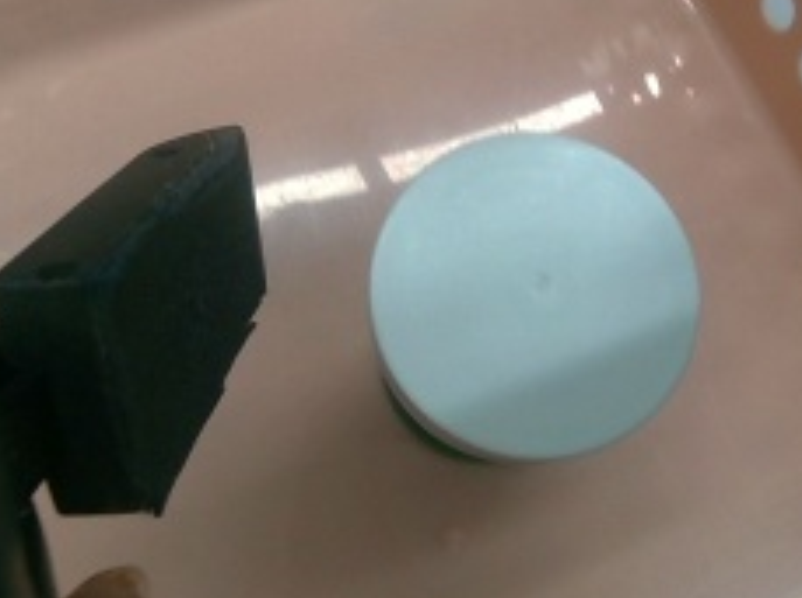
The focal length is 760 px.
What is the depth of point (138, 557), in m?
0.124
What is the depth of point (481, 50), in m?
0.160
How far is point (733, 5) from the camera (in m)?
0.160
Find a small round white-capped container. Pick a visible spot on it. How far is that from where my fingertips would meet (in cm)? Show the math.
Where the fingertips would meet: at (538, 188), depth ≈ 10.8 cm
Small round white-capped container: at (534, 302), depth ≈ 9.0 cm
Ahead = object depth − fingertip depth = 9.0 − 10.8 = -1.8 cm
Right of the fingertips ≈ -0.1 cm
Down from the fingertips ≈ 1.4 cm
Total distance = √(ahead² + right² + down²) = √((-1.8)² + (-0.1)² + 1.4²) = 2.3 cm
